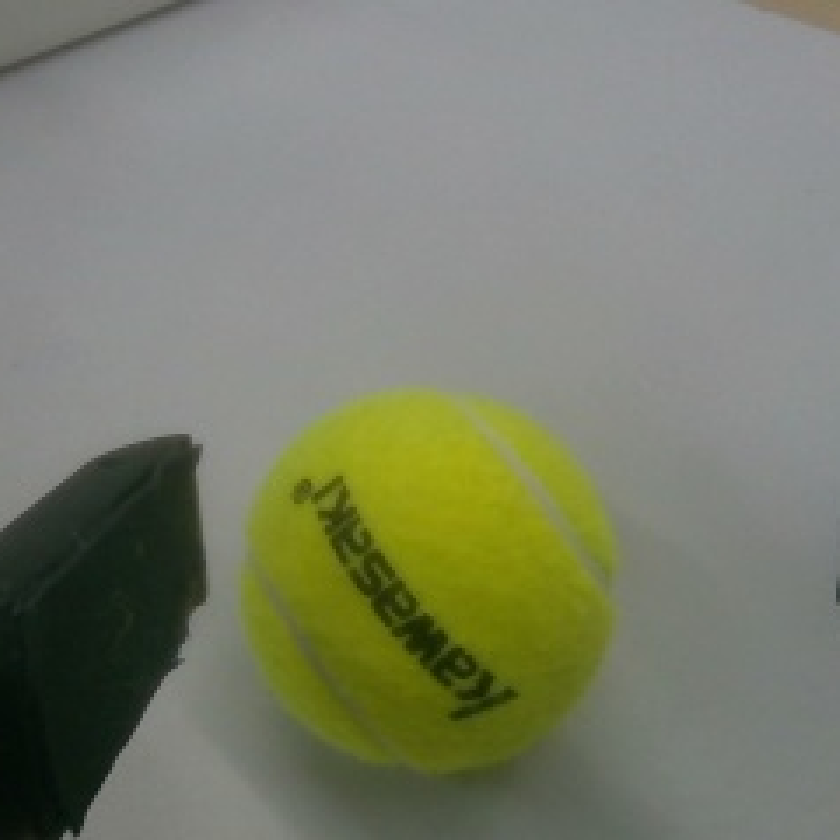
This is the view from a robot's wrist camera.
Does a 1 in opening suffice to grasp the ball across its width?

no

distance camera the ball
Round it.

4 in or so.

